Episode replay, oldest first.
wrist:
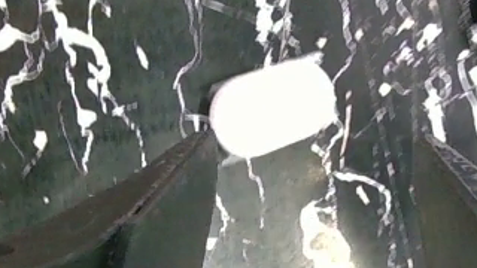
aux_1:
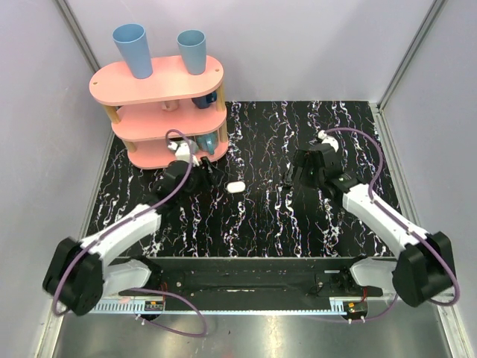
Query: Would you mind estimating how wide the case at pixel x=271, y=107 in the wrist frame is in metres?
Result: 0.040 meters.
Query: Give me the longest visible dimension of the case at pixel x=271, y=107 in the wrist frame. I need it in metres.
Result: 0.068 meters.
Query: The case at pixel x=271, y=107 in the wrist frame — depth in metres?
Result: 0.288 meters.
